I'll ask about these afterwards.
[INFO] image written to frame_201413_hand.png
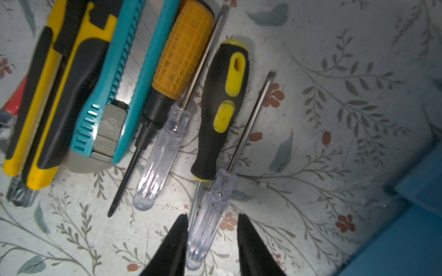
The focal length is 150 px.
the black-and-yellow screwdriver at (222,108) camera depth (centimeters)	9.2
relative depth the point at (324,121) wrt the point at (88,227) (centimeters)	-2.5
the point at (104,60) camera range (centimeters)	9.7
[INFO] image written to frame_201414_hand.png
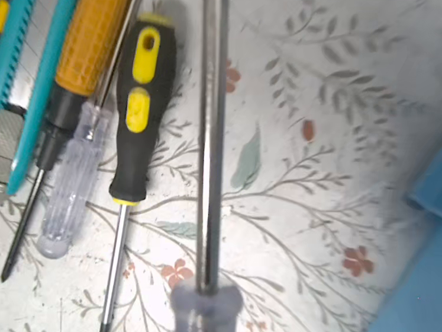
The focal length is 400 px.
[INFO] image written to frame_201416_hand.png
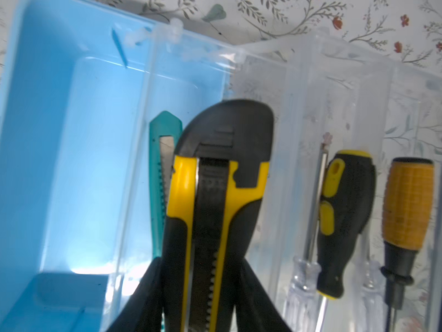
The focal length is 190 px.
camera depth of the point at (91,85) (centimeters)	18.1
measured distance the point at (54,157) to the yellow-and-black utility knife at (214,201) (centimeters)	19.0
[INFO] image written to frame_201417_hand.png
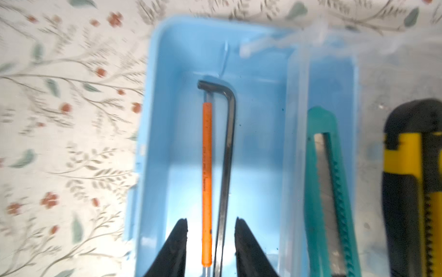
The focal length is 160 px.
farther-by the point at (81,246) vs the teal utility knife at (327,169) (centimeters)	5.9
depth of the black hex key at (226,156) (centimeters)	18.0
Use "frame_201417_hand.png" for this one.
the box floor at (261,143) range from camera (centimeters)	18.7
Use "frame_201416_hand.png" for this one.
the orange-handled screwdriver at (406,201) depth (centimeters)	13.2
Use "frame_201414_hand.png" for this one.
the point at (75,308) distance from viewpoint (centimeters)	21.5
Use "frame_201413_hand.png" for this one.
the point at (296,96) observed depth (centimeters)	10.9
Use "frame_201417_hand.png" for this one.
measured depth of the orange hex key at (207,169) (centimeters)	17.3
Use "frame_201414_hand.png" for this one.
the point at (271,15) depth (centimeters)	19.0
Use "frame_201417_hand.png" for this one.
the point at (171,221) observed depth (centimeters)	17.3
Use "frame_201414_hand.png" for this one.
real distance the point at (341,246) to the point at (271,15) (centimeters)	10.9
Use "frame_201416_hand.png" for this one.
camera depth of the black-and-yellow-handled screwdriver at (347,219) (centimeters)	11.5
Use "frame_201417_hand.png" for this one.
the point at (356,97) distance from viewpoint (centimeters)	12.3
